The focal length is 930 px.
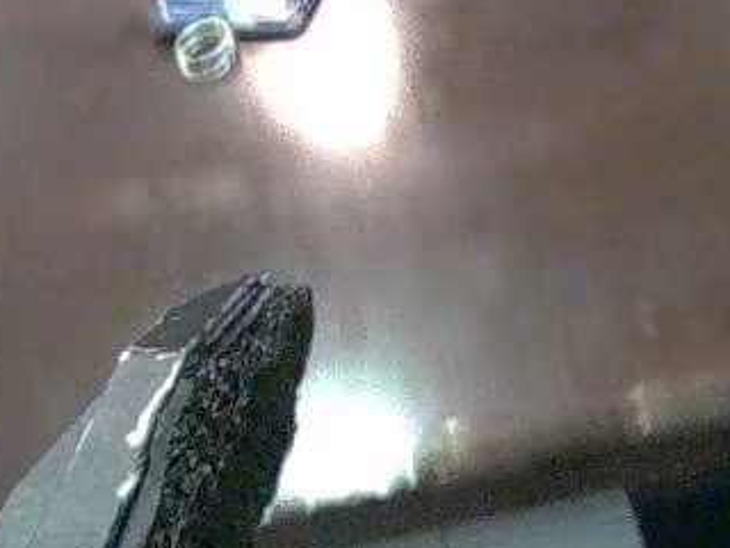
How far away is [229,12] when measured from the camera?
0.38m

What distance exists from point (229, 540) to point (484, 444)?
161 millimetres

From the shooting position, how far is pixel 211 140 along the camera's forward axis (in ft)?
1.13

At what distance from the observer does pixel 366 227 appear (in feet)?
0.97

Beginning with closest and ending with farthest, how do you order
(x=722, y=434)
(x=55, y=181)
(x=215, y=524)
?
1. (x=215, y=524)
2. (x=722, y=434)
3. (x=55, y=181)

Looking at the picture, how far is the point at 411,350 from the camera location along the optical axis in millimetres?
261

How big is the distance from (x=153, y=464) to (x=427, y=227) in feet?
0.72

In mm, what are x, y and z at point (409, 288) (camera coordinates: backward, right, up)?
(-275, 13, -4)

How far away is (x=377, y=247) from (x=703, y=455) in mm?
112

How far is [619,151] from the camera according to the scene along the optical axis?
0.965 ft

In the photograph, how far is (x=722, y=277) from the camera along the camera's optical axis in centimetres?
25.5

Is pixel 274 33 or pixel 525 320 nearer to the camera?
pixel 525 320

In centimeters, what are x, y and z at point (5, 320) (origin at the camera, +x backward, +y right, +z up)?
(-30.6, -11.2, -1.4)

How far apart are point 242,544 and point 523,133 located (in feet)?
0.78

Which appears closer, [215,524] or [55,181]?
[215,524]

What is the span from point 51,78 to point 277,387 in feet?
1.09

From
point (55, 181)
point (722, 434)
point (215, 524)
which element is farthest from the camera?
point (55, 181)

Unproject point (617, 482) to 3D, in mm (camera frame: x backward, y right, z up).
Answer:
(-251, 68, -56)

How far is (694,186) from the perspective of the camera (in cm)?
27.9

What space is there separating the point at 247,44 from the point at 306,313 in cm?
29.4

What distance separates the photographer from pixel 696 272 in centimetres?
25.8

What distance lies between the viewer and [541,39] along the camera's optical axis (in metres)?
0.34
